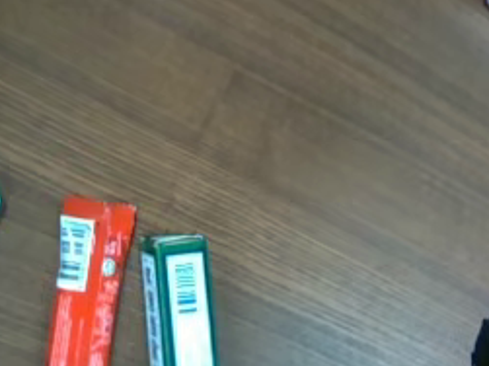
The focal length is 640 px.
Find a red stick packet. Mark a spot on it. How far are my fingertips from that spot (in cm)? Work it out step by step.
Where the fingertips would meet: at (161, 341), depth ≈ 9.5 cm
Red stick packet: at (98, 224), depth ≈ 29.6 cm
Ahead = object depth - fingertip depth = 29.6 - 9.5 = 20.1 cm
Right of the fingertips ≈ -3.1 cm
Down from the fingertips ≈ 1.6 cm
Straight-line distance = √(ahead² + right² + down²) = √(20.1² + (-3.1)² + 1.6²) = 20.4 cm
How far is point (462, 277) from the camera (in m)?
0.38
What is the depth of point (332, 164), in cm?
35.2
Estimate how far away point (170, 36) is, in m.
0.33
